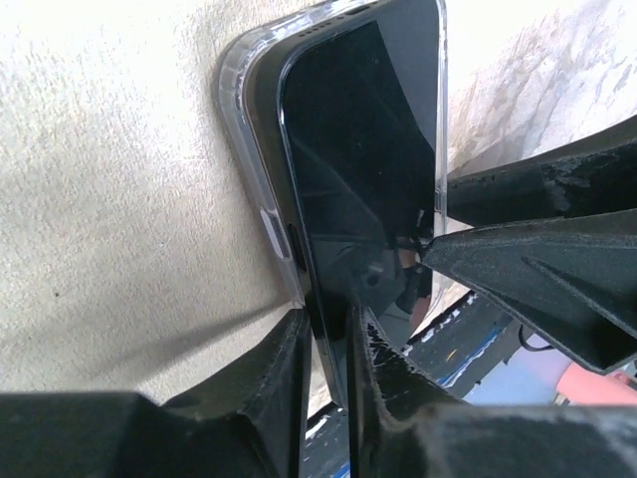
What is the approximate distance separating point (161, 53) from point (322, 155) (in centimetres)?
4.3

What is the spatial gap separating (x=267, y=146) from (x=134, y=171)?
3.1 centimetres

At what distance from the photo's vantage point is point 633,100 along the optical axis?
0.293m

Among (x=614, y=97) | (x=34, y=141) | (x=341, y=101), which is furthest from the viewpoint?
(x=614, y=97)

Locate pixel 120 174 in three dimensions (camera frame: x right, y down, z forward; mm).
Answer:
(-45, -15, 102)

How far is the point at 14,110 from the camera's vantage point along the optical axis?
84 mm

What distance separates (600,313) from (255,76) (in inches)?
5.22

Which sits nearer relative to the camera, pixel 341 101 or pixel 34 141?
pixel 34 141

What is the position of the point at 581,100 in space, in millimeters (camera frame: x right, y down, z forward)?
(153, -81, 236)

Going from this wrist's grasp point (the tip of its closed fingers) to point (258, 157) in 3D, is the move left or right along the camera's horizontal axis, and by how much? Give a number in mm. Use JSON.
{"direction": "left", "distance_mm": 20}

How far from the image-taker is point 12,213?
9.2 cm

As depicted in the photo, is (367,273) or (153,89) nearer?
(153,89)

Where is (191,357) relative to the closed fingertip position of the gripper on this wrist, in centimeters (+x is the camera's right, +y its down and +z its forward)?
(-4.5, 1.2, -0.7)

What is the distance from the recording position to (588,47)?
212 mm

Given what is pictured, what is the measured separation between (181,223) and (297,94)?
0.152ft

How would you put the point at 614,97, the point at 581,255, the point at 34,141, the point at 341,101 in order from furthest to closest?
1. the point at 614,97
2. the point at 581,255
3. the point at 341,101
4. the point at 34,141

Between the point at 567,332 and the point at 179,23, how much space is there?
15.9cm

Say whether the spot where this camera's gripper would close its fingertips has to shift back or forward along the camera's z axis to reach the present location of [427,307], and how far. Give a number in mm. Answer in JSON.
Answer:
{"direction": "forward", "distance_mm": 44}

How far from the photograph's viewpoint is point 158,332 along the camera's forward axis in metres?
0.128

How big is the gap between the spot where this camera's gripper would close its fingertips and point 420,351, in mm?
120

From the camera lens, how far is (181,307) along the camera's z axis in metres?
0.129

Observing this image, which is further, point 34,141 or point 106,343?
point 106,343

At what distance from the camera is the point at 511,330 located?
1.079ft

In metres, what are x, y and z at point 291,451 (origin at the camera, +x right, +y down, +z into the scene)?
(-0.006, 0.045, 0.091)

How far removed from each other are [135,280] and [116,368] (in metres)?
0.029

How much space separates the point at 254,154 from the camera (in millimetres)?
110

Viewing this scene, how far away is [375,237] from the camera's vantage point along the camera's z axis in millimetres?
143
